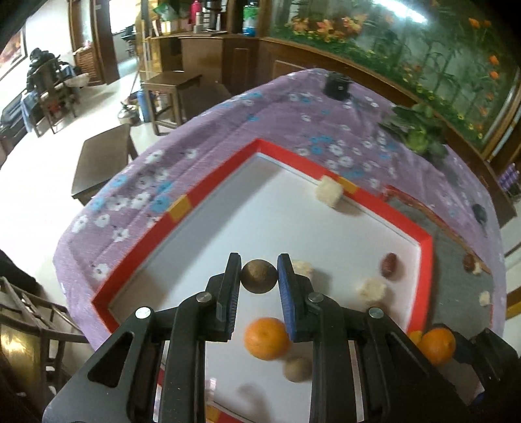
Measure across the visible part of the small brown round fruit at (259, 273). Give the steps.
Real size ≈ 2.2 cm
Opposite edges: (252, 293), (265, 260)
Size in the image = √((265 − 252)² + (293 − 260)²) = 35 px
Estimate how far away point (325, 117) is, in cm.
35.0
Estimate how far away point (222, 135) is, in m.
0.280
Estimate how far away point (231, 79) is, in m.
1.250
